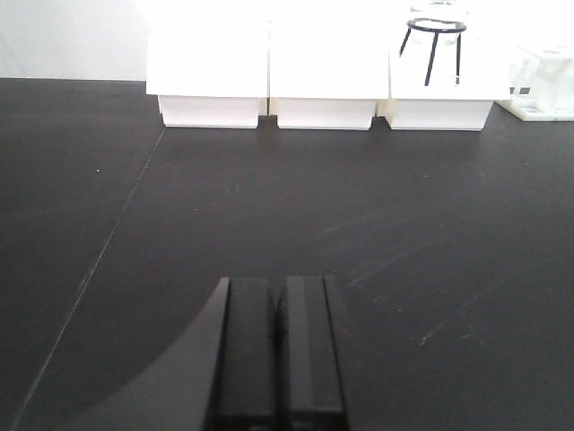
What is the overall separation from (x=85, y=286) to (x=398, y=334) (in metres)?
0.235

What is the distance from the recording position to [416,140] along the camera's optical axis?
595 millimetres

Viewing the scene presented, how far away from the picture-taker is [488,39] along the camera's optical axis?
2.084 ft

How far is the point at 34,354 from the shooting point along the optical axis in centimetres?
28.8

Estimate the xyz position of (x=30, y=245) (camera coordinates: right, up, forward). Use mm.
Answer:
(-211, -43, 384)

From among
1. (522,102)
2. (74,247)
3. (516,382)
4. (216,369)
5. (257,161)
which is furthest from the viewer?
(522,102)

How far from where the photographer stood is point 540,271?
0.370m

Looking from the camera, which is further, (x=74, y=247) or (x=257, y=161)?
(x=257, y=161)

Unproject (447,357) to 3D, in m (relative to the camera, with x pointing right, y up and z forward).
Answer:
(0.113, -0.107, 0.293)

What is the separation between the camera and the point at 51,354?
28.8 cm

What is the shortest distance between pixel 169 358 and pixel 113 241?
13.23 inches

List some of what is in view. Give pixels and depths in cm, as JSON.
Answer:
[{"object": "black benchtop", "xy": [404, 225], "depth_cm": 42.4}]

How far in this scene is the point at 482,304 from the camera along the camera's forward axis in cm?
33.6

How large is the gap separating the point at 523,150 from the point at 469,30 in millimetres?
227

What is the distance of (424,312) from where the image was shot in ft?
1.076

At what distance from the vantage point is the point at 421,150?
0.570 meters

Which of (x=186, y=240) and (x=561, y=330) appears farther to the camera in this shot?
(x=186, y=240)

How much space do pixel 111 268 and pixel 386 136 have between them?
1.310 ft
